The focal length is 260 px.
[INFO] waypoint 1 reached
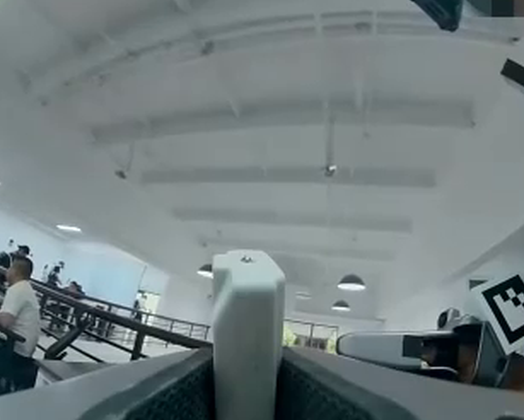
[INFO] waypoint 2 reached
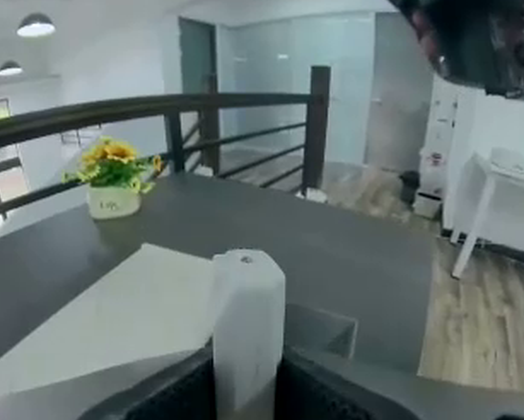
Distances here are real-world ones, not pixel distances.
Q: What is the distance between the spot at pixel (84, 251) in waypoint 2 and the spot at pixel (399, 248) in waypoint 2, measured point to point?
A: About 2.1 feet.
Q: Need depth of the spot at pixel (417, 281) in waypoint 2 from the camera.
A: About 1.3 feet.
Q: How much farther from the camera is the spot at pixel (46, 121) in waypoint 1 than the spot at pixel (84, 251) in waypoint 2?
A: 10.0 feet.
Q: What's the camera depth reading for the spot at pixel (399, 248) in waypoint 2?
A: About 1.6 feet.
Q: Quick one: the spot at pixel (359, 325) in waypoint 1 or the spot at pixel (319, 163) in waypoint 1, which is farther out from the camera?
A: The spot at pixel (359, 325) in waypoint 1.
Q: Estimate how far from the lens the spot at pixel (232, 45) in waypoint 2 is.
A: About 15.0 feet.
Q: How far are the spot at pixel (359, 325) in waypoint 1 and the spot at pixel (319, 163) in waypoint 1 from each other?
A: About 17.4 feet.
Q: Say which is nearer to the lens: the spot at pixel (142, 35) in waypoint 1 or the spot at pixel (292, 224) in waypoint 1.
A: The spot at pixel (142, 35) in waypoint 1.
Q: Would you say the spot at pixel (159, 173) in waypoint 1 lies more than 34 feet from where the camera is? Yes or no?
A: No.
